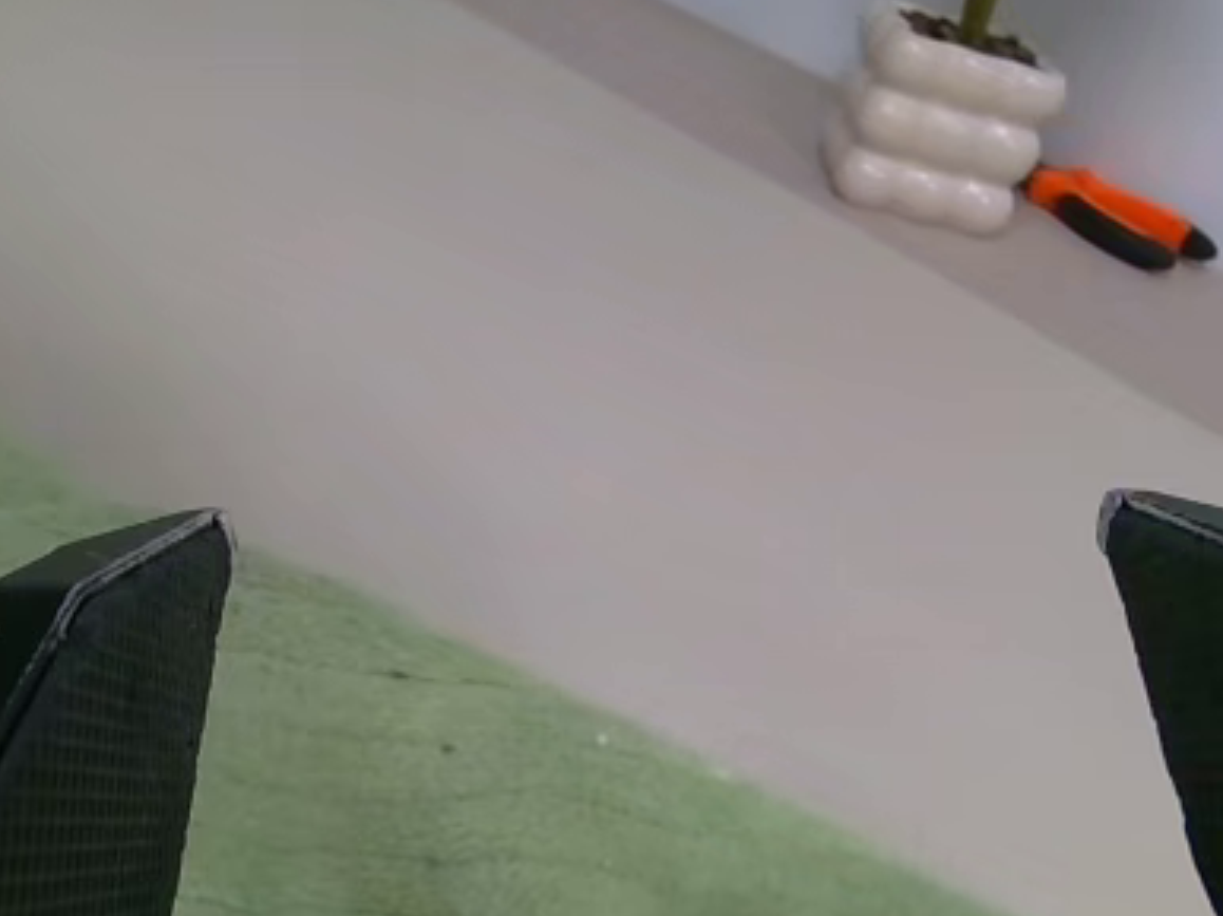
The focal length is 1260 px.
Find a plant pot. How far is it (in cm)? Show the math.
Pixel: (933, 134)
Edges: (848, 89), (1031, 170)
Apparent size = √((1031 - 848)² + (170 - 89)²) = 200 px
Real size ≈ 9.0 cm
Distance = focal length × real size / apparent size = 1260 × 9.0 / 200 = 56.7 cm
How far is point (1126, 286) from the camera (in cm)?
57.2
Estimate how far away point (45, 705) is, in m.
0.068
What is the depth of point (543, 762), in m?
0.236
